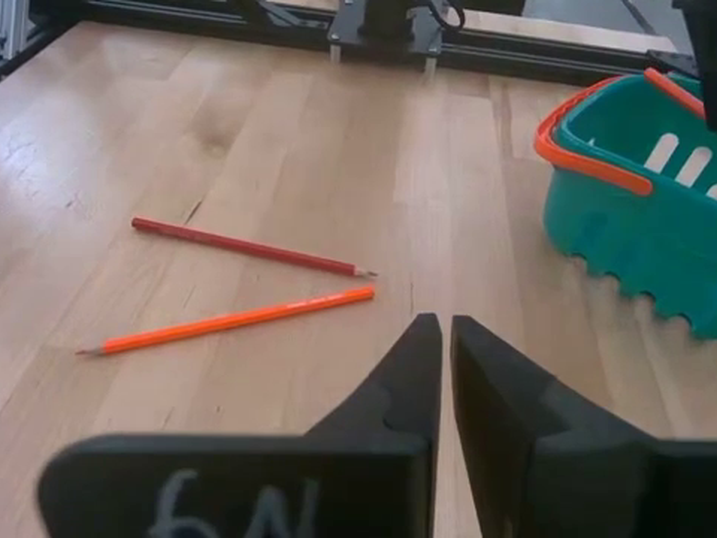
What's the z-distance of point [454, 82] from the camera, in millimeters?
537
How far does point [704, 425] lie from the point of view of this shot, in millimeters?
266
Estimate how far from the lens point [283, 390] is. In millimeters, please.
273
how far between point [332, 316] and point [144, 325]
In millimeters, please.
112
What depth does the camera see point [559, 236] at, in millimeters?
347
What distance separates point [332, 316] from the camera, in millimeters?
309
Work out how far point [144, 325] is from the camera's viewpoint. In millimeters, please.
299
Estimate the camera's range to point [17, 293]. In millimeters, please.
311
